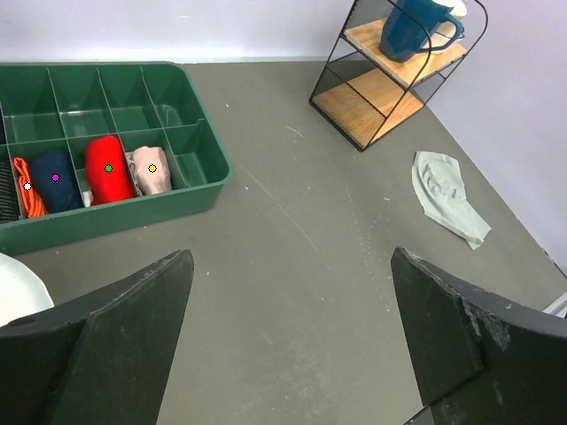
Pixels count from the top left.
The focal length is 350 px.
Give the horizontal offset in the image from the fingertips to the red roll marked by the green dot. Left: 0.223 m
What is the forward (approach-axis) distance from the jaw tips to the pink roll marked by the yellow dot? 0.265 m
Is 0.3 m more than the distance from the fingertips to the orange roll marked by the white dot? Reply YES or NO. NO
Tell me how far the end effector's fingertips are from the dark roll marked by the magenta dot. 0.369 m
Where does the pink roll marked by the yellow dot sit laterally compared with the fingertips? Left: 0.187 m
